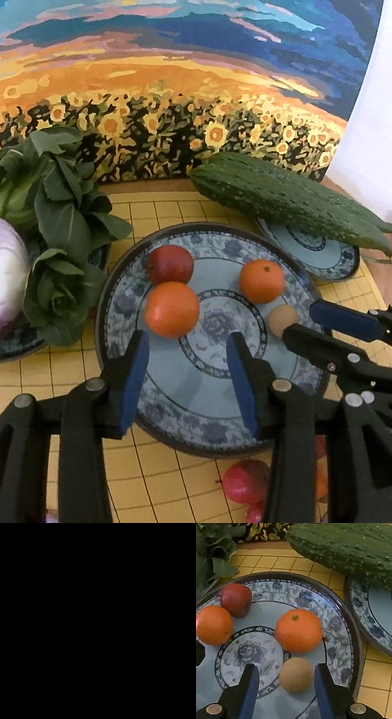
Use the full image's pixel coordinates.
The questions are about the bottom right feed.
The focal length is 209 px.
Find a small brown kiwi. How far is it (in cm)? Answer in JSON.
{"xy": [296, 675], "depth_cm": 13.4}
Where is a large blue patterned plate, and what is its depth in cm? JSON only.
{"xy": [338, 626], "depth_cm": 16.1}
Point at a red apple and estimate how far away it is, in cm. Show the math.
Location: (235, 600)
Edge pixels: (219, 594), (250, 605)
Size in the image = √((250 − 219)² + (605 − 594)²) = 33 px
Physical size ≈ 3.0 cm
Distance from the camera = focal length × physical size / size in the image = 209 × 3.0 / 33 = 19.0 cm
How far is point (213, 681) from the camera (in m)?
0.163
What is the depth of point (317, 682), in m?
0.105
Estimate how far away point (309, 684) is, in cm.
14.0
